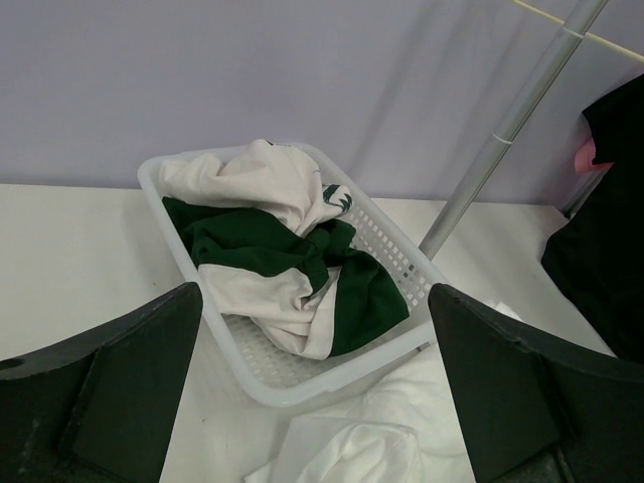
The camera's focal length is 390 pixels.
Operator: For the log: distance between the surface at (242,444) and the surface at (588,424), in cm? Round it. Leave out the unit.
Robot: 36
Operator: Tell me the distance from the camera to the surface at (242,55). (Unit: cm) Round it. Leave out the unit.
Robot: 49
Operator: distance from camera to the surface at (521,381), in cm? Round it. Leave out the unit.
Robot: 8
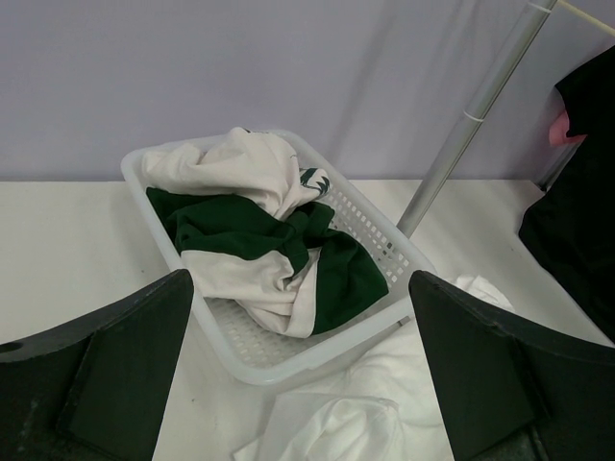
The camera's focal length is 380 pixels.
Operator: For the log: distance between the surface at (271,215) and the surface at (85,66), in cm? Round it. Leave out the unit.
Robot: 30
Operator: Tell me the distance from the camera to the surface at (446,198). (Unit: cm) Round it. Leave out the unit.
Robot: 74
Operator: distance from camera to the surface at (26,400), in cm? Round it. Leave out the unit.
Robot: 6
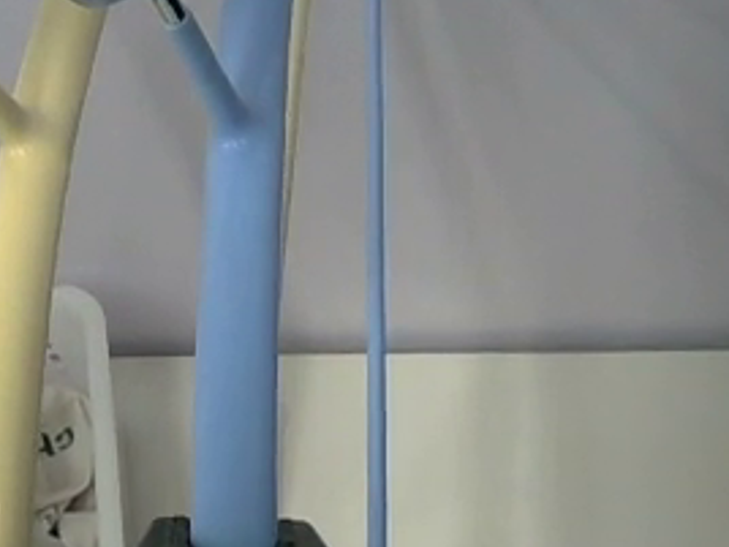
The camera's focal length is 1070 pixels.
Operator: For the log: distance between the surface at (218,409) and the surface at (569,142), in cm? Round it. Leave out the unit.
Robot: 38
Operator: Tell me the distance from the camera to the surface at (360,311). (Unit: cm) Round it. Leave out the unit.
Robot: 64
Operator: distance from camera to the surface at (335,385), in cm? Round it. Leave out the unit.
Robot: 67
